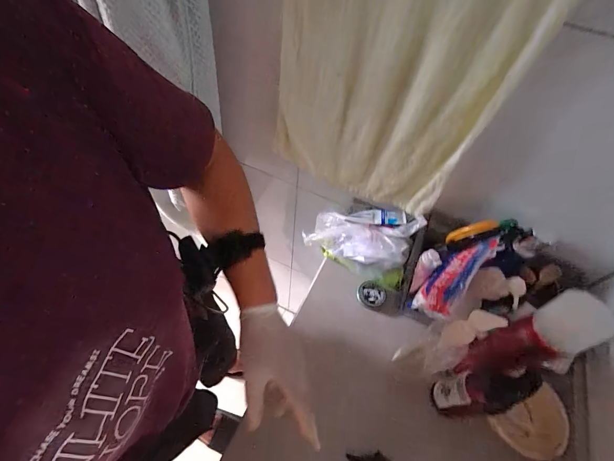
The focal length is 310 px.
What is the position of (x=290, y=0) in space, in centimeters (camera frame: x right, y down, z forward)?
(-2.5, -35.4, 47.9)

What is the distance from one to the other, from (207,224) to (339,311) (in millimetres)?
306

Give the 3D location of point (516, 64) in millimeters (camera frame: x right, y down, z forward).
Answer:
(234, -186, 348)

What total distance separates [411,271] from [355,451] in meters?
0.29

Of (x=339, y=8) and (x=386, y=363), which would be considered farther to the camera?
(x=386, y=363)

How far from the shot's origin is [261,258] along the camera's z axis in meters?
0.40

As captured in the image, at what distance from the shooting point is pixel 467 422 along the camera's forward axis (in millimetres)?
459

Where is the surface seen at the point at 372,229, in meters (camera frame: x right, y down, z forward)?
(0.120, -0.002, 0.572)

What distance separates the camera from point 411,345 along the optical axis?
0.52 m

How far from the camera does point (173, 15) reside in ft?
1.35

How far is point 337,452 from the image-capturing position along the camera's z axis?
450 millimetres

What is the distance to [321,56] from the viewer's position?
1.847 ft

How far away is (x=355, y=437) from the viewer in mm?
461

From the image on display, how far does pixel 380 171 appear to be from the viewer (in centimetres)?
54.6

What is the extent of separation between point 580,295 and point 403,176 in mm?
285

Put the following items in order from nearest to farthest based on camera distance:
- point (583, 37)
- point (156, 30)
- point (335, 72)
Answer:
point (583, 37)
point (156, 30)
point (335, 72)

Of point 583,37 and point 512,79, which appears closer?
point 583,37

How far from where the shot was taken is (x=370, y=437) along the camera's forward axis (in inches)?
18.14

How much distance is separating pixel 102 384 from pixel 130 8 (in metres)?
0.44

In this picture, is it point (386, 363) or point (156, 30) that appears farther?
point (386, 363)

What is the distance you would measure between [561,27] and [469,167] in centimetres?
24.0

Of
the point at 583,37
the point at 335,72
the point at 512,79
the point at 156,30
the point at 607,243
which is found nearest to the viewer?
the point at 583,37

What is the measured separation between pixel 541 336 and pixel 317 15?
0.52m
